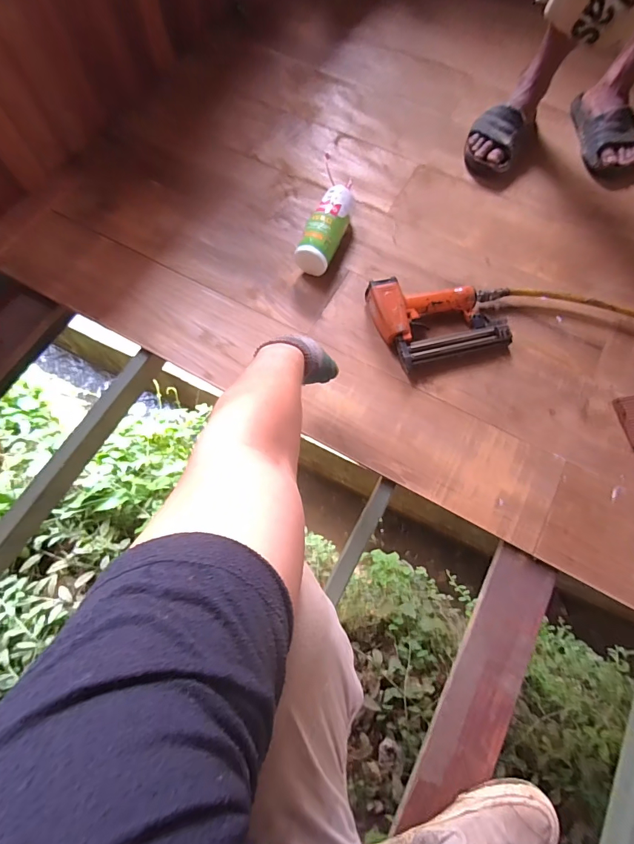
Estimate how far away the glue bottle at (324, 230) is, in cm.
81.2
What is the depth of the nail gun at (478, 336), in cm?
75.5
